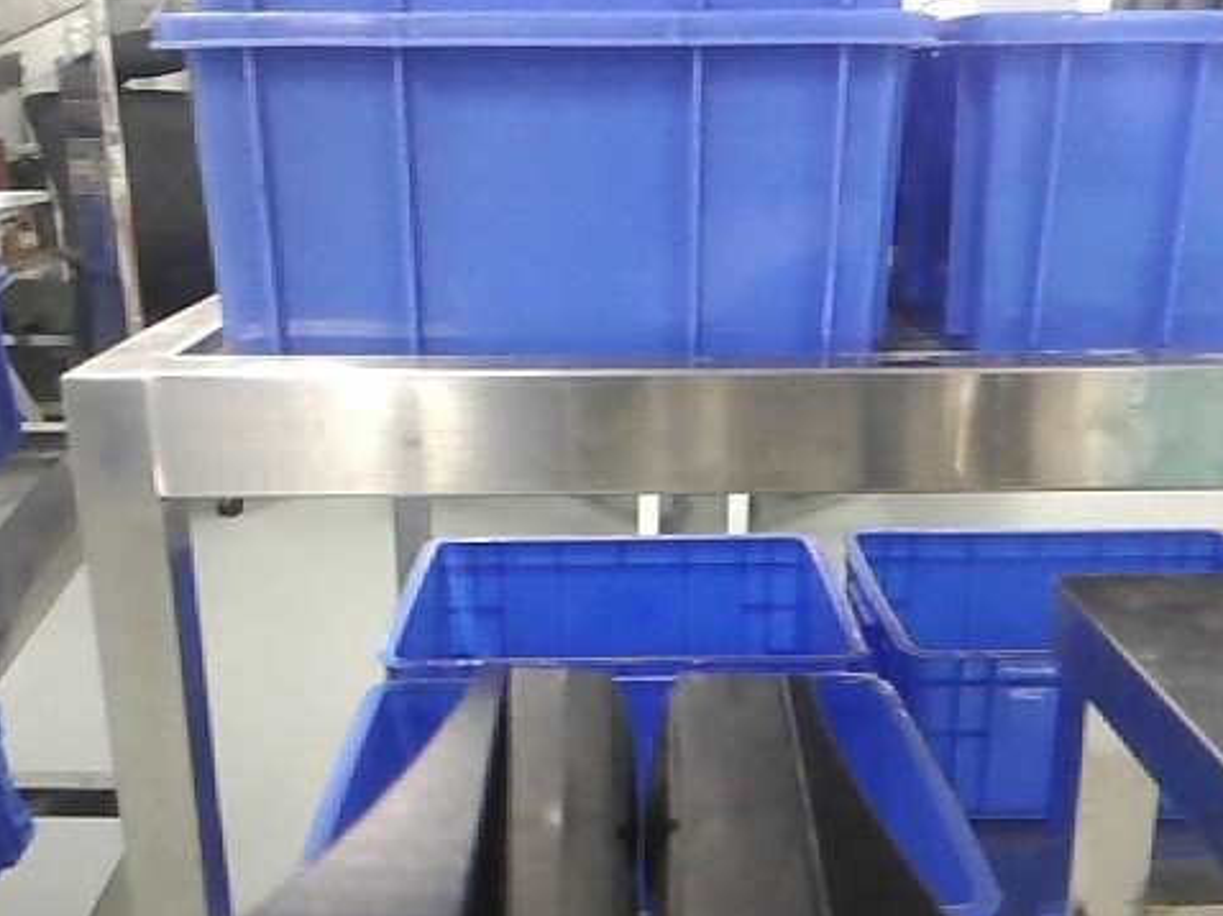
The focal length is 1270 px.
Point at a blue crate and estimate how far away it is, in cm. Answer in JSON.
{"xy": [515, 185], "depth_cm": 60.1}
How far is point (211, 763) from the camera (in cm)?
65.3
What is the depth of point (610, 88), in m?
0.582
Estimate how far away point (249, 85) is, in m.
0.577
